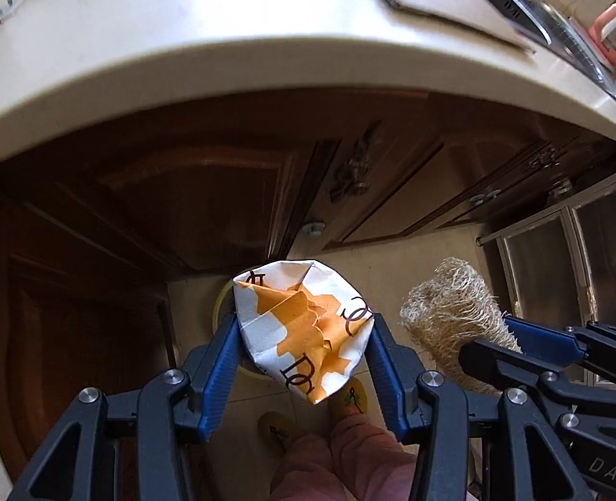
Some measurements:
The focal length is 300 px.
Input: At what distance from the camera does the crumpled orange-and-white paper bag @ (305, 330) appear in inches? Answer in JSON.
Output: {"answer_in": 4.1}
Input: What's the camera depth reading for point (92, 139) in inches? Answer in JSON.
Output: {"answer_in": 5.9}
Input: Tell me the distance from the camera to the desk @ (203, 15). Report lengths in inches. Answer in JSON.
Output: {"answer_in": 4.5}
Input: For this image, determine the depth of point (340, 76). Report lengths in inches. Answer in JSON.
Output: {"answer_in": 6.0}
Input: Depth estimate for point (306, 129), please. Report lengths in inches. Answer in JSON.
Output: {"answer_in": 8.3}
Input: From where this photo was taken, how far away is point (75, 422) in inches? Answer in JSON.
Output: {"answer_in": 1.9}
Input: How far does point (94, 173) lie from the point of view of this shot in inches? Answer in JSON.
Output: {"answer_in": 7.6}
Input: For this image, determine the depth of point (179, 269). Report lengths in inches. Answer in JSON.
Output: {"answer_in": 25.4}
